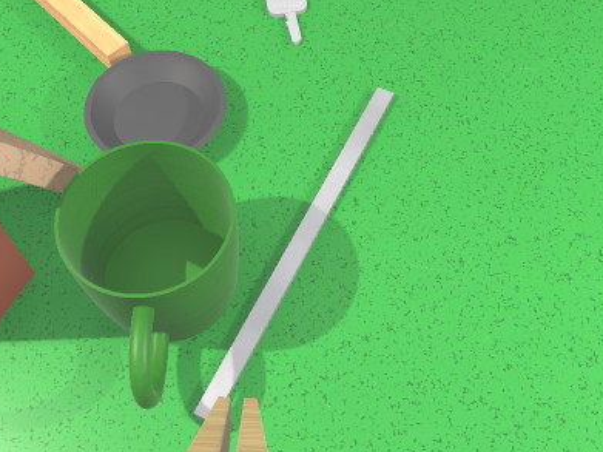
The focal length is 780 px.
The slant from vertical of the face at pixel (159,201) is 7 degrees.
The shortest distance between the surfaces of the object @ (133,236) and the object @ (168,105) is 2.7 cm.
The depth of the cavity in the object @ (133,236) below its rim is 6.8 cm.
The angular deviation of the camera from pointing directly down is 29 degrees.
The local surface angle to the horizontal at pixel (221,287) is 85 degrees.
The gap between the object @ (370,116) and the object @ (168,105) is 7.0 cm.
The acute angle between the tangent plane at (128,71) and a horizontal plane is 44 degrees.
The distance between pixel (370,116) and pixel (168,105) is 12.6 cm.
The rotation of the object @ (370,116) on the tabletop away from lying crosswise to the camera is 64 degrees.
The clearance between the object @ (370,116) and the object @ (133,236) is 1.3 cm.
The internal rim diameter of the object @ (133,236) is 8.3 cm.
